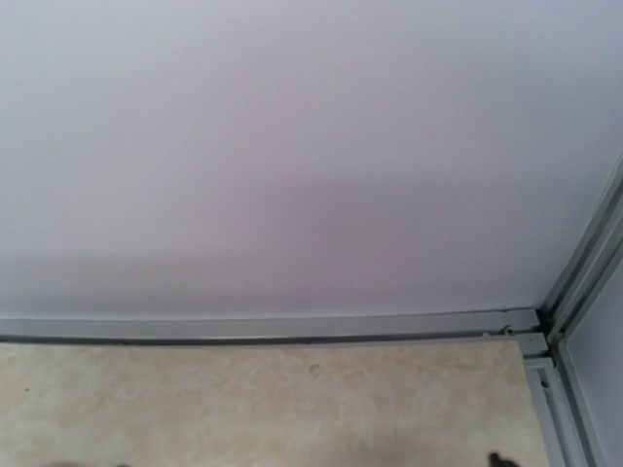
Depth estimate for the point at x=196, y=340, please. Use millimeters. Estimated at 483 mm.
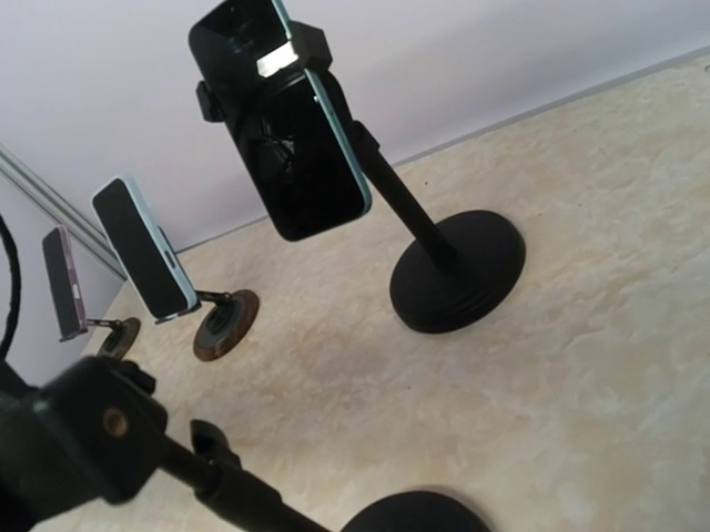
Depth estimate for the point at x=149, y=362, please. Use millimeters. Estimated at 676 mm.
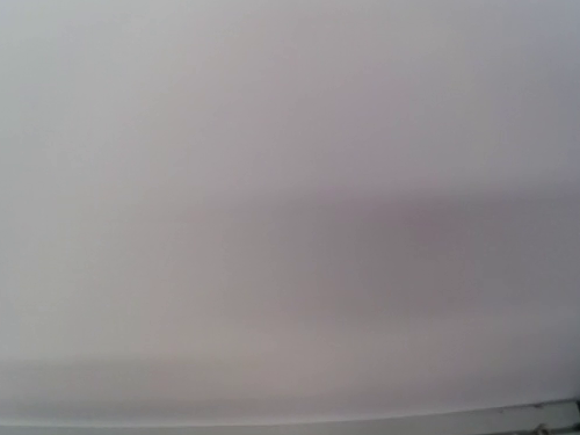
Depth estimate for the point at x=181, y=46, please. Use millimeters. Estimated at 265 mm.
